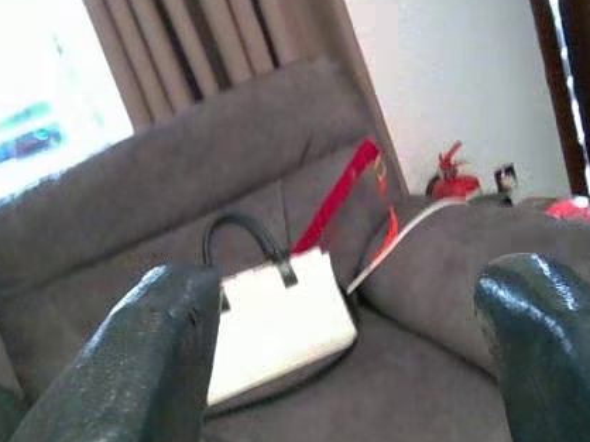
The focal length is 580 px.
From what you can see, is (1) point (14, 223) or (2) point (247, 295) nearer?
(2) point (247, 295)

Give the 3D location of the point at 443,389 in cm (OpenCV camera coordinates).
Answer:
(21.7, 24.6, 81.6)

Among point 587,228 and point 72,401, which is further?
point 587,228

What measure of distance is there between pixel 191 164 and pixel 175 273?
1100mm

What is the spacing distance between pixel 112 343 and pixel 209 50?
148.2 centimetres

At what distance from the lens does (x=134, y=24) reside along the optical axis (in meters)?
1.402

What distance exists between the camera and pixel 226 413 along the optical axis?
0.905 m

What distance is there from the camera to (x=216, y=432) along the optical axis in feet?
2.824

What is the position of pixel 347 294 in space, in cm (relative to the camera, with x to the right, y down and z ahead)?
(10.4, 14.6, 112.4)

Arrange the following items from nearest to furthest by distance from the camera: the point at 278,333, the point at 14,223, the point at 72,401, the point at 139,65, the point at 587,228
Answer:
the point at 72,401, the point at 587,228, the point at 278,333, the point at 14,223, the point at 139,65

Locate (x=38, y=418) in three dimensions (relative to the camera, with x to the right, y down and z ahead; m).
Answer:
(-0.027, 0.021, 0.060)

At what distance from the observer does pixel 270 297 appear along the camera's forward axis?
39.45 inches

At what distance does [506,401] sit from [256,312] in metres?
0.913

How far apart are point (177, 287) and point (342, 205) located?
3.502 feet

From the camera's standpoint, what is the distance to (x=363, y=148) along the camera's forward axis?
3.689ft

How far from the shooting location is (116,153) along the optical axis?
1.188 meters

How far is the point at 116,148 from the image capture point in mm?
1196

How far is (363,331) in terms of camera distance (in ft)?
3.400

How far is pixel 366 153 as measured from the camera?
1123 millimetres

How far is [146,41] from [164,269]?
55.90 inches

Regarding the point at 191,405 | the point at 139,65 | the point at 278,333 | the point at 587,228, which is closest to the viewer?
the point at 191,405

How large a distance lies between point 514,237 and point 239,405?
51.2cm

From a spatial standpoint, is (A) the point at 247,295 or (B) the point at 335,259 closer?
(A) the point at 247,295
